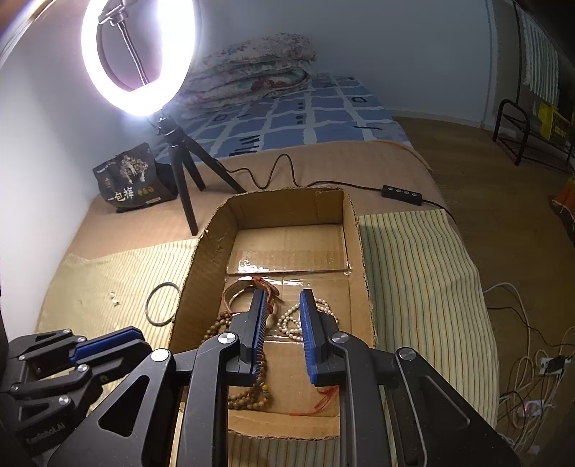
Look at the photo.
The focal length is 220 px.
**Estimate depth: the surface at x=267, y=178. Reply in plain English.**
Its depth is about 41.1 centimeters.

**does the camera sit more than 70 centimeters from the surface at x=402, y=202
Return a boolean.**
False

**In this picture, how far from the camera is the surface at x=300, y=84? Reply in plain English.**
83.1 centimeters from the camera.

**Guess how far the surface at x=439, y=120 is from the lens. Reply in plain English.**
Its depth is about 116.9 centimeters.

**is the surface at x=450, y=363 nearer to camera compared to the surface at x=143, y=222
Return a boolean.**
True

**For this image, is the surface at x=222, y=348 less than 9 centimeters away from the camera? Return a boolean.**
True

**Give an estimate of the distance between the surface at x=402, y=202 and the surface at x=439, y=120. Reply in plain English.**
That's roughly 154.9 centimeters.

